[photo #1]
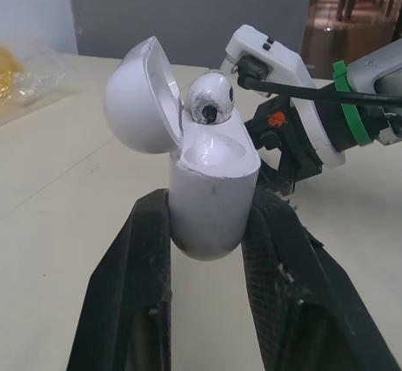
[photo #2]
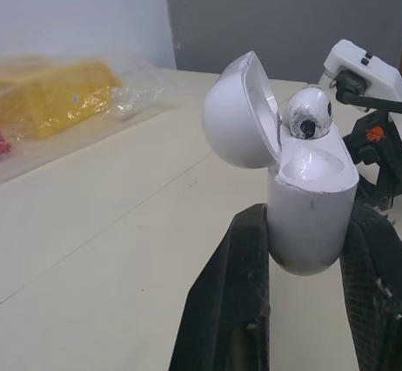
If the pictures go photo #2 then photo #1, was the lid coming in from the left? No.
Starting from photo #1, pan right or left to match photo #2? Left.
